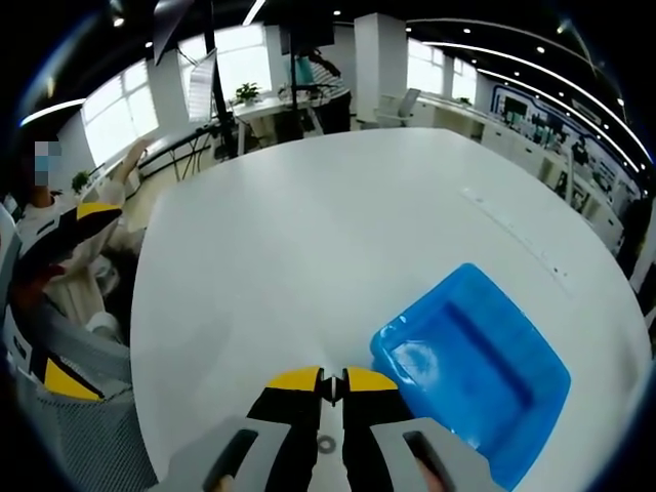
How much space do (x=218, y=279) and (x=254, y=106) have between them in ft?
7.929

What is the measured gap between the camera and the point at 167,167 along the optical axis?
2.981 meters

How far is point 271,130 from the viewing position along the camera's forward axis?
228.9 cm

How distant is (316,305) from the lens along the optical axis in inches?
8.11

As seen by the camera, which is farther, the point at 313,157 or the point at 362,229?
the point at 313,157

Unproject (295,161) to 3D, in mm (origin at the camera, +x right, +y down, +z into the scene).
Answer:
(-80, -229, 453)

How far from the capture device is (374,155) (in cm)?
46.7

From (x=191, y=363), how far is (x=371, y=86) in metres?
4.127

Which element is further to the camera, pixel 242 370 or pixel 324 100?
pixel 324 100

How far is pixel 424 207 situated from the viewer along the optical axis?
0.314m

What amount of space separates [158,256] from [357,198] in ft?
1.095

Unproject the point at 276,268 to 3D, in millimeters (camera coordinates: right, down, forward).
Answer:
(-62, 7, 240)

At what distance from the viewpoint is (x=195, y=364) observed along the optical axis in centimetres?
16.1

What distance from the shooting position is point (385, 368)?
11.9cm

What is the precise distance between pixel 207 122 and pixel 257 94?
2.456 meters

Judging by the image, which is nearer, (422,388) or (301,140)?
(422,388)

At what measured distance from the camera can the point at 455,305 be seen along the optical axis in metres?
0.186

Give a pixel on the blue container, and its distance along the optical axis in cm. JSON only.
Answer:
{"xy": [481, 373], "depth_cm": 14.3}
